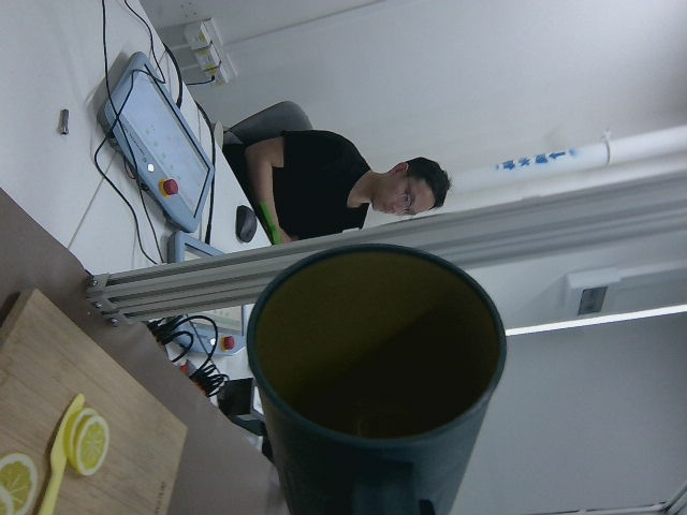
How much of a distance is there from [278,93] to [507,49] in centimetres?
111.2

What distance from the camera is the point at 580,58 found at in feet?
7.808

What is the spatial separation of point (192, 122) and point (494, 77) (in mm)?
1803

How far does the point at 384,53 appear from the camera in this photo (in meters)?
2.341

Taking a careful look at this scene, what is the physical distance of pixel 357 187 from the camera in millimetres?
1766

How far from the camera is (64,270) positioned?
21.39 inches

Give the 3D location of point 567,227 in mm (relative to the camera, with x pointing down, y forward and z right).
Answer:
(-30, 460, 206)

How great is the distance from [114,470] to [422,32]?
7.297 ft

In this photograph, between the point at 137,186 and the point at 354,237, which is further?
the point at 137,186

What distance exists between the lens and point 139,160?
85.2 cm

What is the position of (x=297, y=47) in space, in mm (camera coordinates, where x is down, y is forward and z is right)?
(-989, 2319, -214)

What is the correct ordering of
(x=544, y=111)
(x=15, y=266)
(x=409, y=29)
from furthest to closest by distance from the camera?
(x=544, y=111) → (x=409, y=29) → (x=15, y=266)

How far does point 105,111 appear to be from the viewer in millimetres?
798

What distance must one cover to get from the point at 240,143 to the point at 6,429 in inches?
54.12

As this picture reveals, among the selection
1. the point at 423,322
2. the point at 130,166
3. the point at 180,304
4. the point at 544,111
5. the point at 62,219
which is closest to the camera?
the point at 423,322

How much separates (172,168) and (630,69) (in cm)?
238.5

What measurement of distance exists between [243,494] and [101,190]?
0.574 meters

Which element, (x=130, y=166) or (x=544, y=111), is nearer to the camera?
(x=130, y=166)

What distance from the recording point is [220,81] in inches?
93.19

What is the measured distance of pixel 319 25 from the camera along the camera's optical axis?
224.3 centimetres

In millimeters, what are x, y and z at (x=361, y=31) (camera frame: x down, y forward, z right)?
(-1040, 2268, 78)

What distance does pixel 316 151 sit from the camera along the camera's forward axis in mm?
1663

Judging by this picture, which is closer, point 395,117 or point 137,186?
point 137,186
